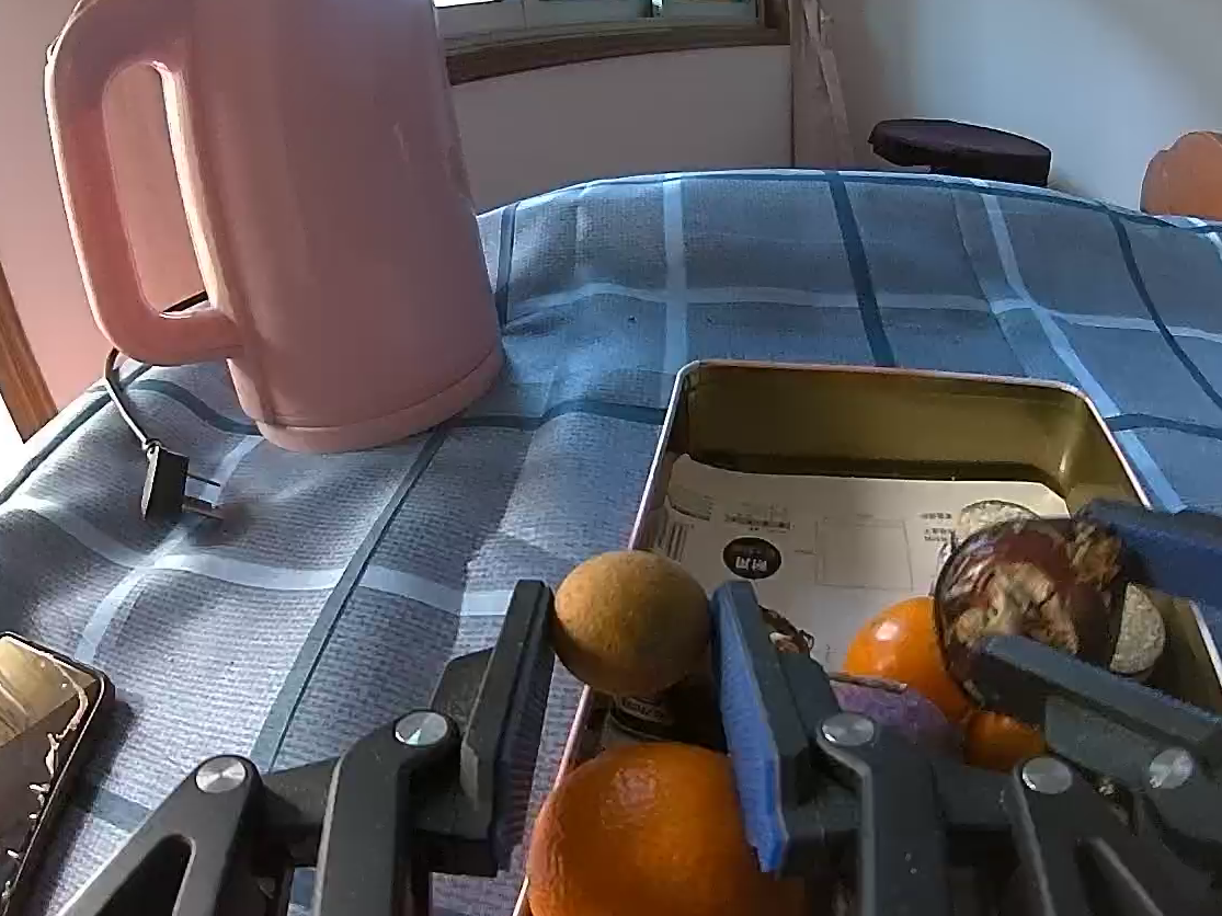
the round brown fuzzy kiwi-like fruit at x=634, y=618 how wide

Approx. 2.6 centimetres

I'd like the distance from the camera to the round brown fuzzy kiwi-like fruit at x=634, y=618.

Approx. 10.5 centimetres

